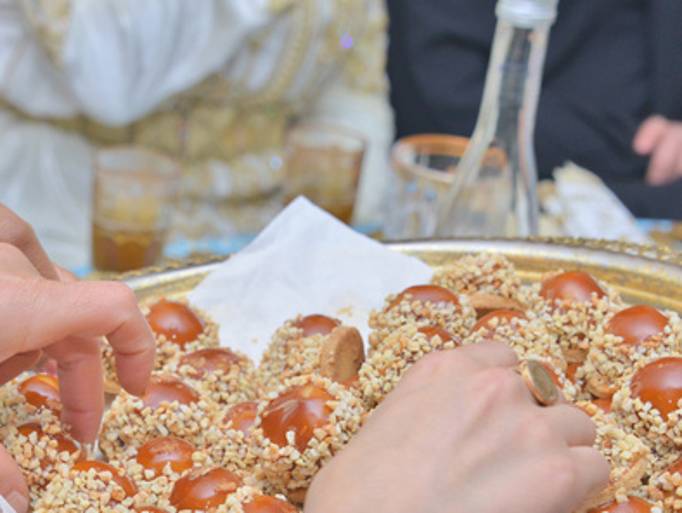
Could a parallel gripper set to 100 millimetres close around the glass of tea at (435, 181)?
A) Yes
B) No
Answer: A) Yes
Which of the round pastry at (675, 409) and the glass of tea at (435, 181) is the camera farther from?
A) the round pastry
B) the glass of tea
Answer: B) the glass of tea
